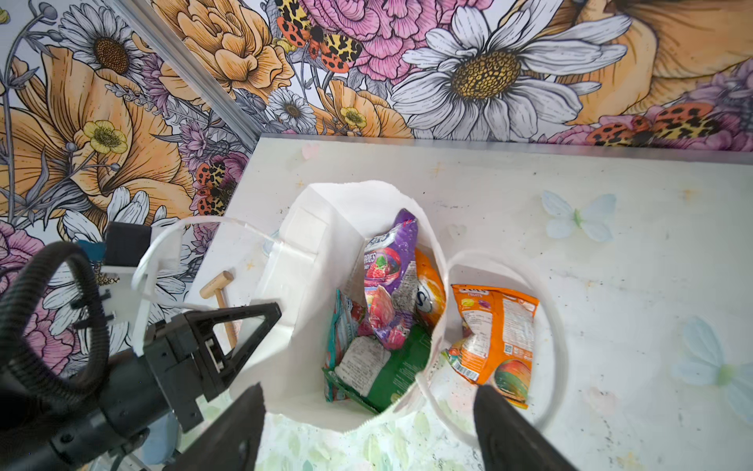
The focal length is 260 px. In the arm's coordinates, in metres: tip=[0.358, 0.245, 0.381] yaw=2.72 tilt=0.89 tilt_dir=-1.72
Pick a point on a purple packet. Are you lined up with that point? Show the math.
Purple packet: pixel (389, 261)
Where the gripper would land if it went straight down: (439, 369)
Gap right in the image ~ -0.029 m
Gap up in the image ~ 0.108 m
Image right, in the arm's axes = (cos(yaw), sin(yaw)) = (cos(2.72), sin(2.72)) = (-0.912, 0.409)
Image up, in the arm's axes = (-sin(yaw), cos(yaw)) = (-0.409, -0.912)
Move = gap right * image right + gap up * image up = -0.029 * (-0.912, 0.409) + 0.108 * (-0.409, -0.912) = (-0.018, -0.110) m
Target = tip + move = (0.358, 0.245) + (-0.018, -0.110) = (0.340, 0.135) m
Length of the move = sqrt((-0.018)**2 + (-0.110)**2) = 0.111 m
Lined up (within 0.02 m)? 0.111 >= 0.02, so no
